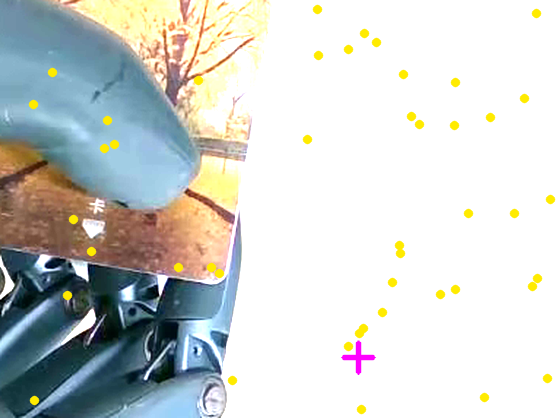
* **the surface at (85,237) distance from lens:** 12.2 cm
